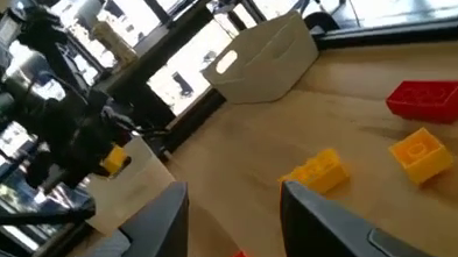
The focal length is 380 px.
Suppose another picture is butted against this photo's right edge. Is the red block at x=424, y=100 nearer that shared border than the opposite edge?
Yes

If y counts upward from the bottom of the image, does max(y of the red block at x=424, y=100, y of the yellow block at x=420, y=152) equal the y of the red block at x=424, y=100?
Yes

